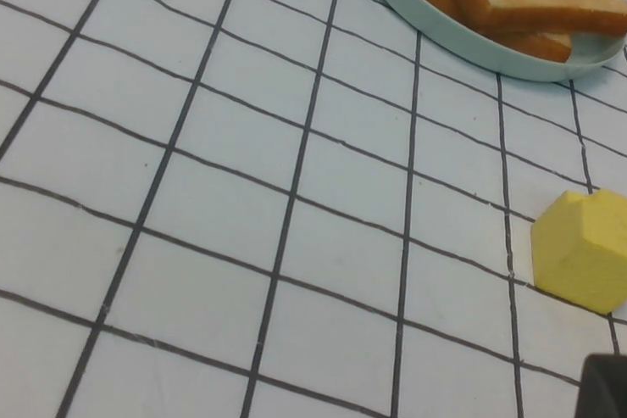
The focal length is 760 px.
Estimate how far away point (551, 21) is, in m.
0.402
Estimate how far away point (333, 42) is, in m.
0.359
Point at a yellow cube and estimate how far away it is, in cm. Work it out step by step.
Position in the image: (591, 233)
Edges: (592, 194), (598, 312)
Size in pixels = sqrt((598 - 592)^2 + (312 - 194)^2) = 118 px
Physical size: about 4.8 cm
Distance = focal length * physical size / size in pixels = 760 * 4.8 / 118 = 30.9 cm
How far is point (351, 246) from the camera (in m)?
0.280
